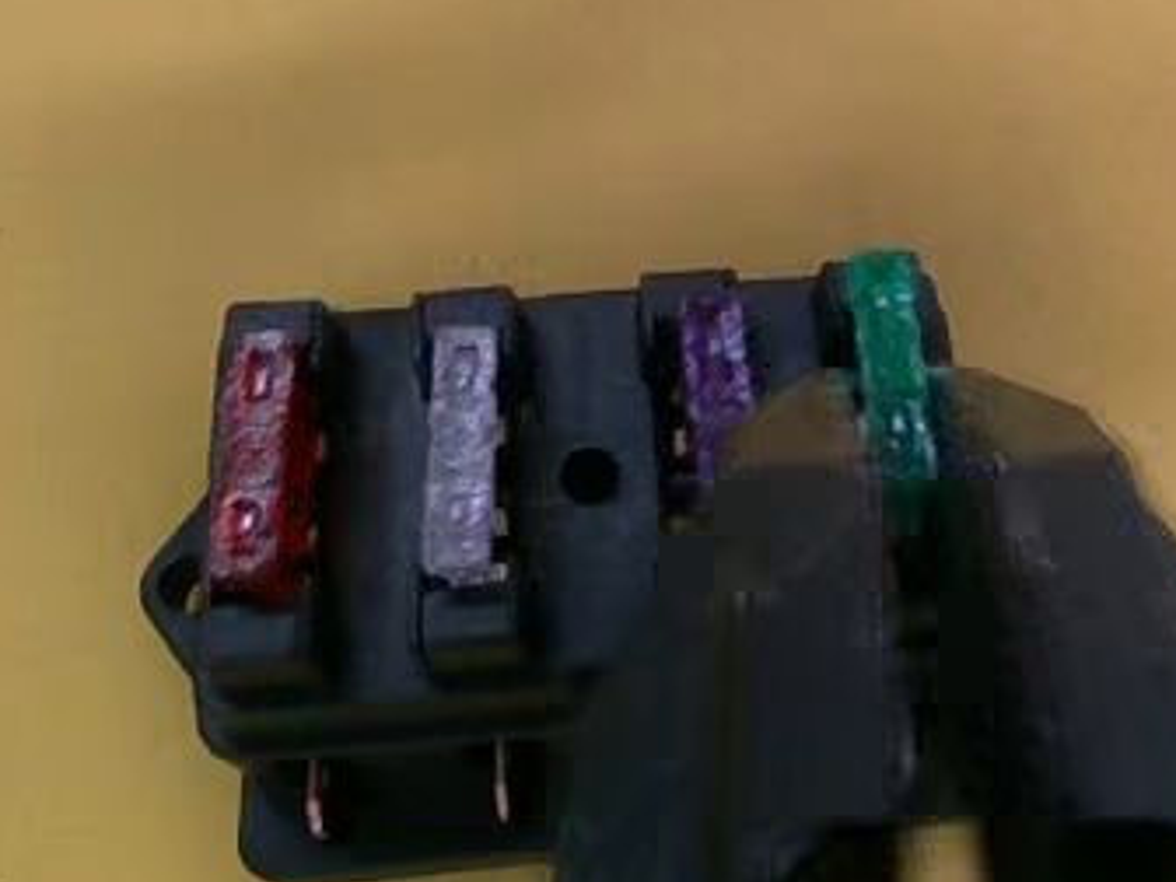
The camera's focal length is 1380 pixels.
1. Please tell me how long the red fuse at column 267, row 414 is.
22 mm
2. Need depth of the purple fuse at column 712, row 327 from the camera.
114 mm
